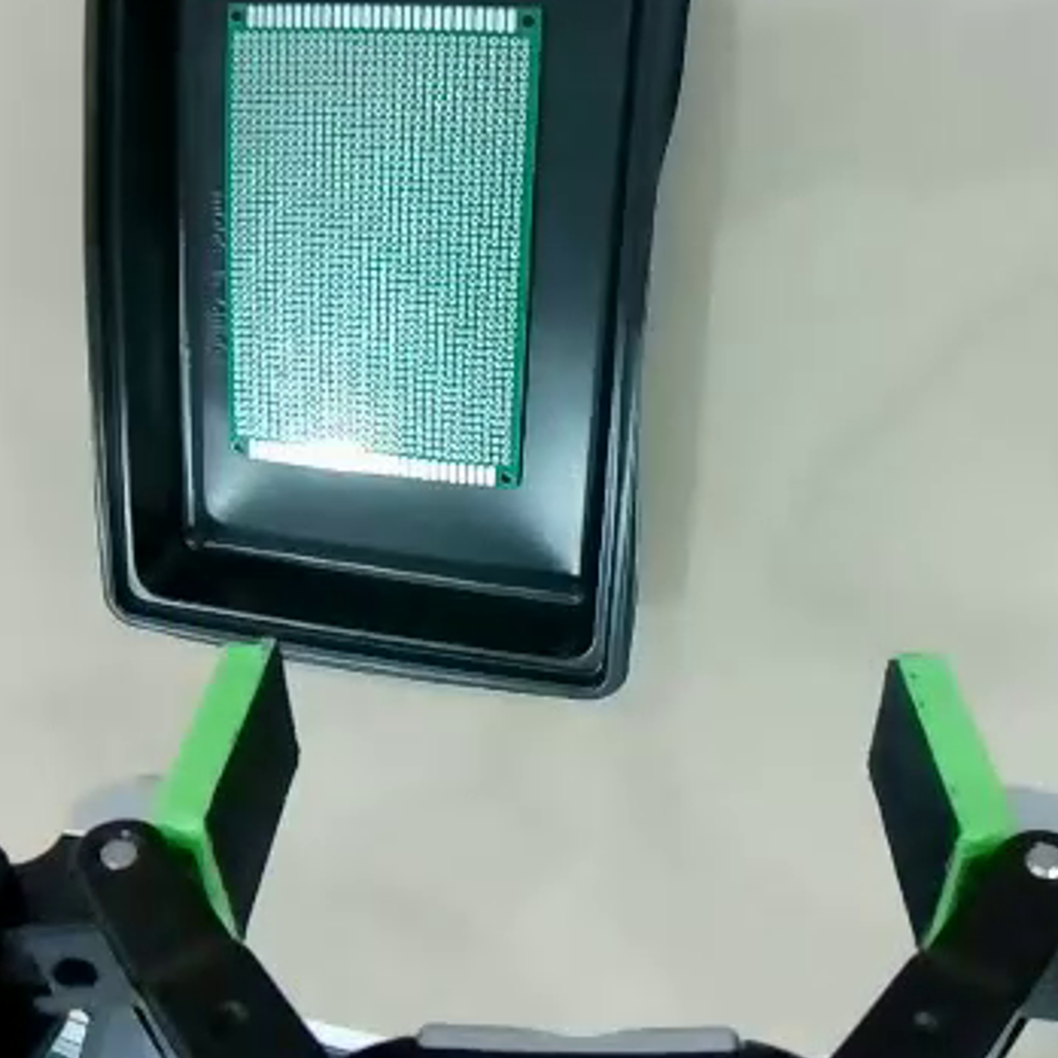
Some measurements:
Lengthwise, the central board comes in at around 12.0 cm.
